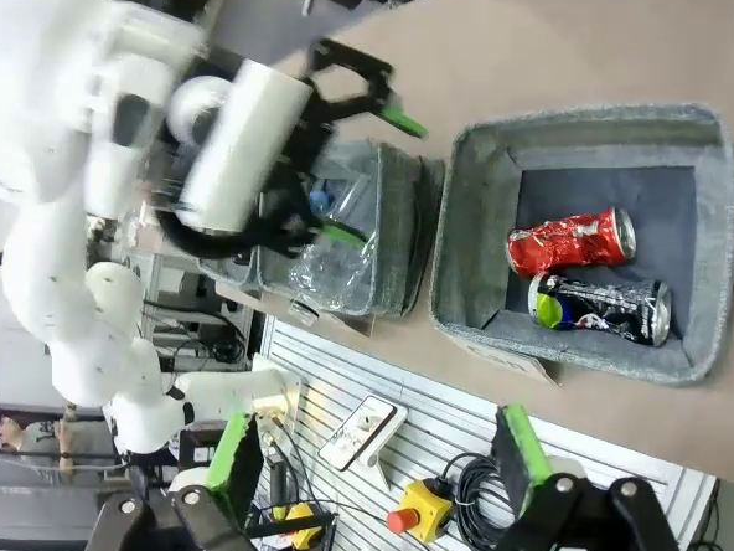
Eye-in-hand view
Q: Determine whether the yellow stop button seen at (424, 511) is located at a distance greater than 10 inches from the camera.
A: yes
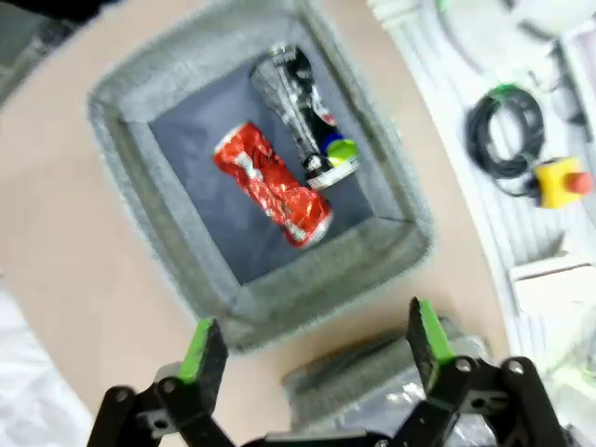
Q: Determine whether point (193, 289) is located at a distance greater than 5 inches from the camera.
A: yes
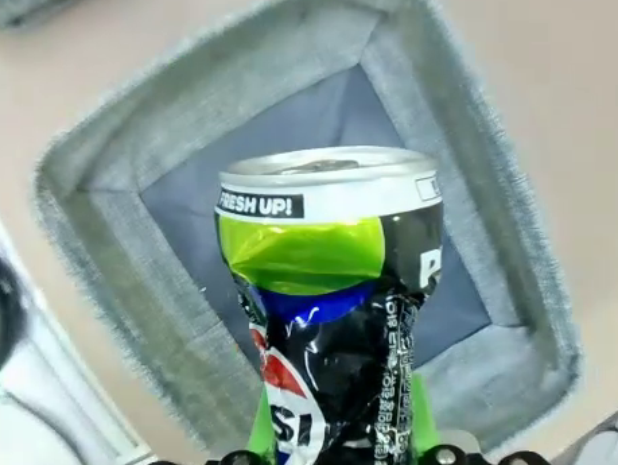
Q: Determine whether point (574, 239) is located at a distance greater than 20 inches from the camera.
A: no
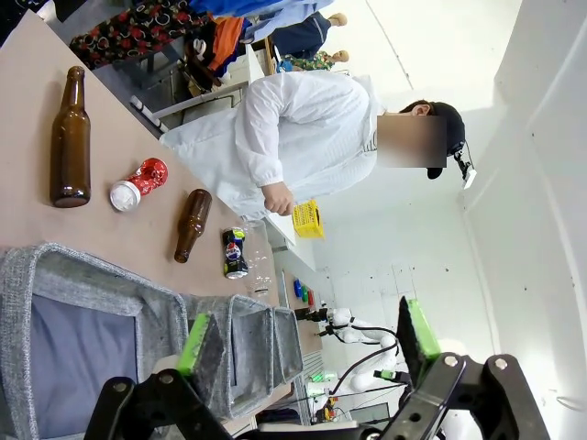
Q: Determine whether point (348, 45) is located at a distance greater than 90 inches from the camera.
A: yes
